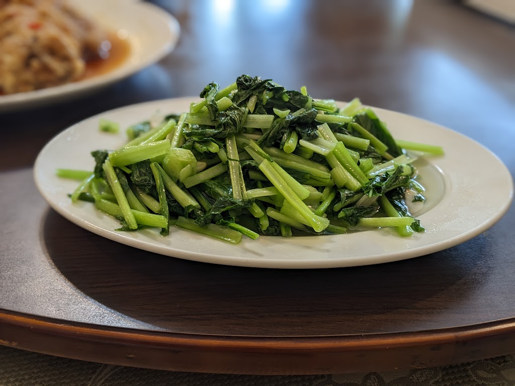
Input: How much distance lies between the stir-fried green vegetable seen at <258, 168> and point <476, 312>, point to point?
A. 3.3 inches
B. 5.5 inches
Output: B
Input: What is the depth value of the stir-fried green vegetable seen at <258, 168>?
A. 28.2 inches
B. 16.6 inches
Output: B
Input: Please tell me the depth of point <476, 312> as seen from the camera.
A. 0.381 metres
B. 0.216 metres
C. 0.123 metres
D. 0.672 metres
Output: A
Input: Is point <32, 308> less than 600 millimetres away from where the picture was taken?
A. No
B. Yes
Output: B
